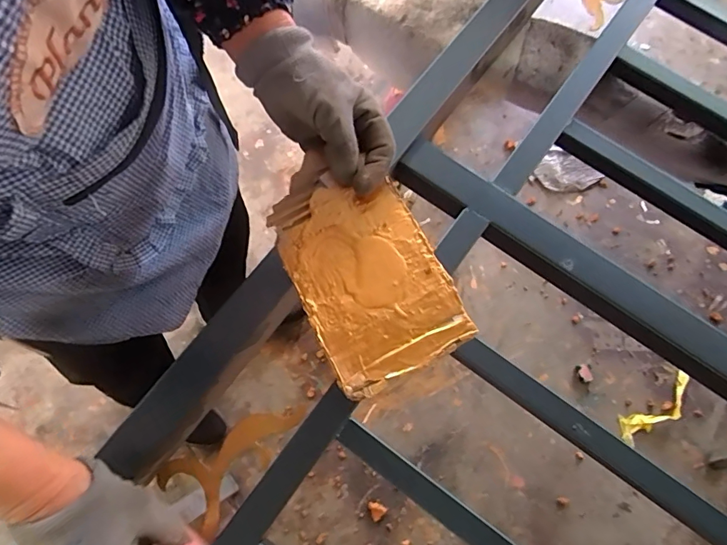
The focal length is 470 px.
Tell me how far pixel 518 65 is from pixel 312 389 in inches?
34.62

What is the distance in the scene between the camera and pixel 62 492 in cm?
32.2

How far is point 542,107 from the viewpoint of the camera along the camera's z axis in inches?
23.02

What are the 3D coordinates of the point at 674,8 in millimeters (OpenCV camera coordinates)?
(404, -344, 610)

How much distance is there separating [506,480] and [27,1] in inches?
50.01

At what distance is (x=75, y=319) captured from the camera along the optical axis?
1.641ft

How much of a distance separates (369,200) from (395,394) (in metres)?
0.950

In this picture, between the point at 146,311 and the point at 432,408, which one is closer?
the point at 146,311

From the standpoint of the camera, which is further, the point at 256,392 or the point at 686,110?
the point at 256,392

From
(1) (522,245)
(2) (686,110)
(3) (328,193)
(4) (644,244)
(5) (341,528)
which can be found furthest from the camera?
(4) (644,244)

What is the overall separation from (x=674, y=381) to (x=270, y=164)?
4.088ft

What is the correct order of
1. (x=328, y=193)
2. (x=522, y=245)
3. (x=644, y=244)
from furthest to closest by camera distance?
(x=644, y=244)
(x=522, y=245)
(x=328, y=193)

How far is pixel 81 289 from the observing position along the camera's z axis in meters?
0.463

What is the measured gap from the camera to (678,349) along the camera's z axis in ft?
1.490

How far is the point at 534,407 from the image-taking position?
43.7cm

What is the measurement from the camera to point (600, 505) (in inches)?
43.61

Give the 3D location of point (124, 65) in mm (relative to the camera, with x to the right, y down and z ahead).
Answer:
(-177, -153, 346)

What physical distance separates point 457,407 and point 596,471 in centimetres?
34.0

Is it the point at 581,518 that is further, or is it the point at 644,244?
the point at 644,244

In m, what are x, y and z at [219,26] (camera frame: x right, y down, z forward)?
(-0.106, -0.181, 0.346)

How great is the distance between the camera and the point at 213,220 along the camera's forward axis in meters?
0.614

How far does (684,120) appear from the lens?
57.3 cm

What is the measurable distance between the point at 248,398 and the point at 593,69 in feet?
3.352
